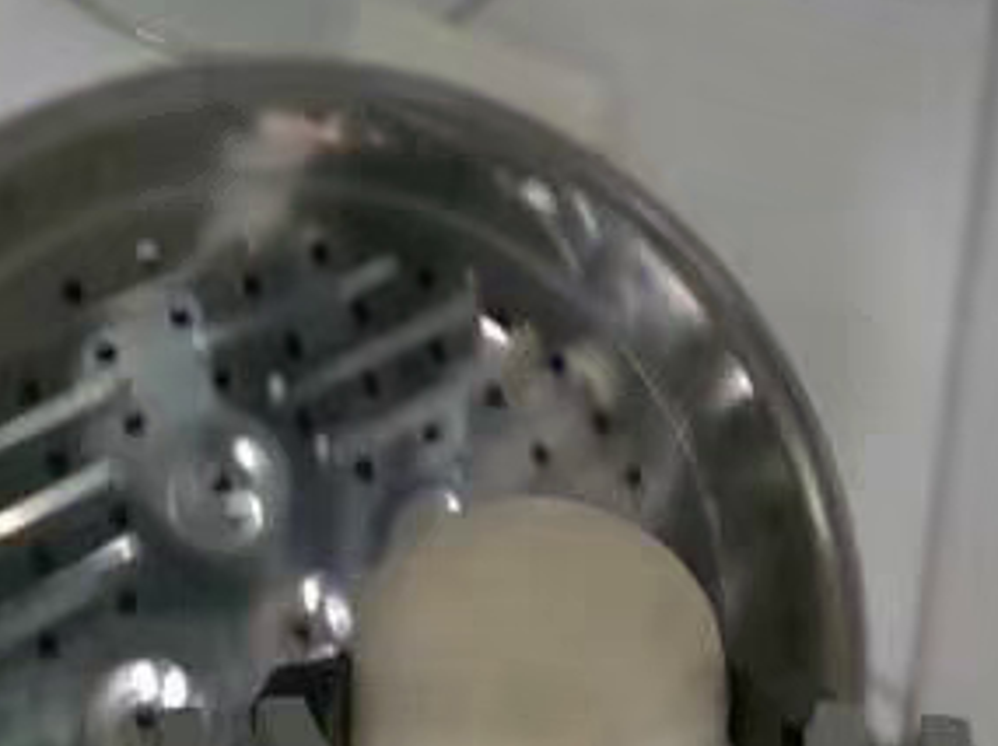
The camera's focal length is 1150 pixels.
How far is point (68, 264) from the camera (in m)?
0.349
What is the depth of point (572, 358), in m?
0.378
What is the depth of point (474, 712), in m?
0.209
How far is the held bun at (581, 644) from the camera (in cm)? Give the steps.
Actual size ≈ 7.1 cm
Opposite edges: (357, 641), (721, 646)
Size in pixels = √((721 - 357)² + (646 - 641)²) = 364 px
Distance = focal length · actual size / size in pixels = 1150 · 7.1 / 364 = 22.4 cm
